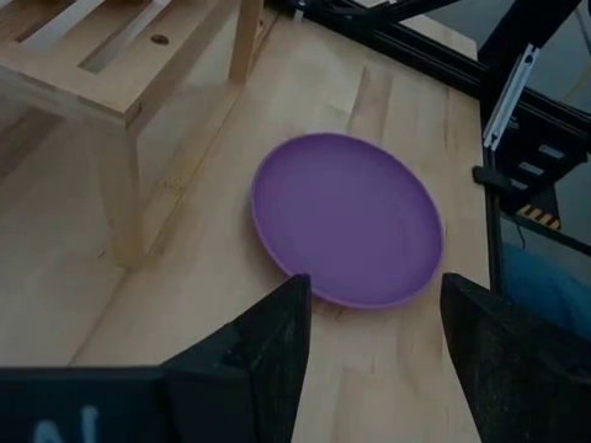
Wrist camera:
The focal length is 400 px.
1. How far is it, along the gripper's heading, from the fingertips to the purple plate near (346, 215)?
Approx. 29.1 centimeters
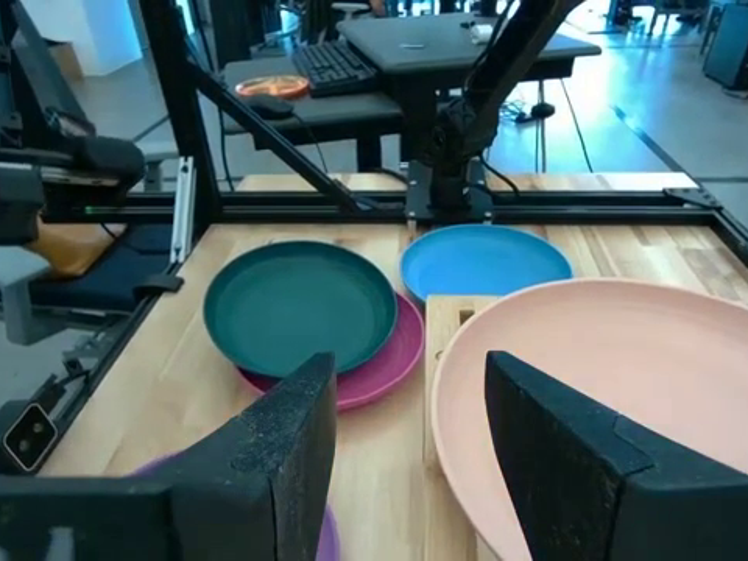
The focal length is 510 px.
2. How far is it, along the gripper's heading, from the fingertips to the salmon pink plate near (720, 376)?
Approx. 12.3 centimeters
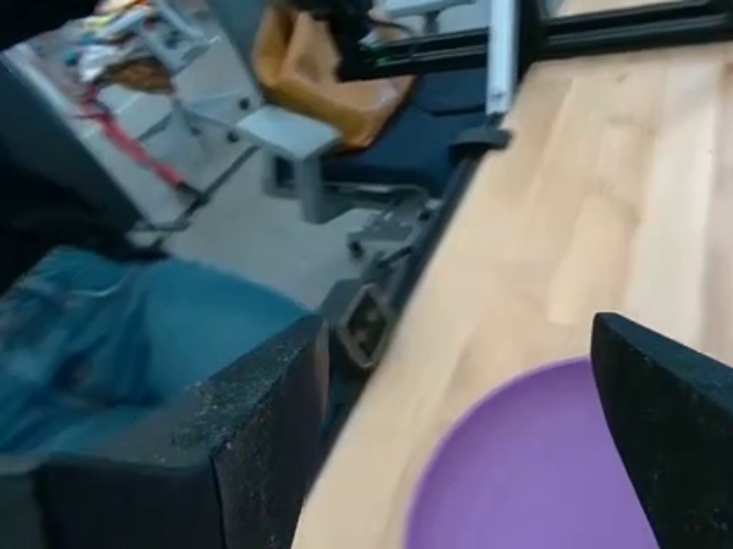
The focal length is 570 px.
3. How far is it, along the gripper's heading, from the fingertips to the purple plate near (525, 486)?
Approx. 13.2 centimeters
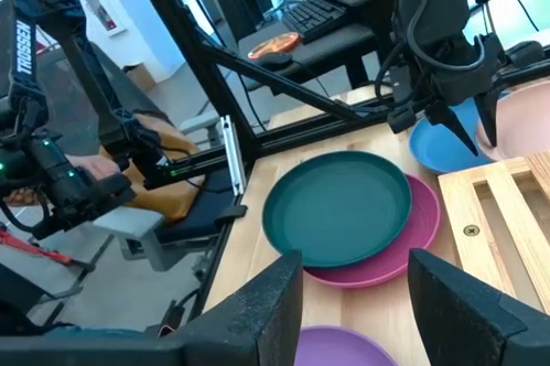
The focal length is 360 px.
4. How far is it, along the gripper's heading, from the fingertips to the pink plate near (380, 268)?
Approx. 26.1 centimeters
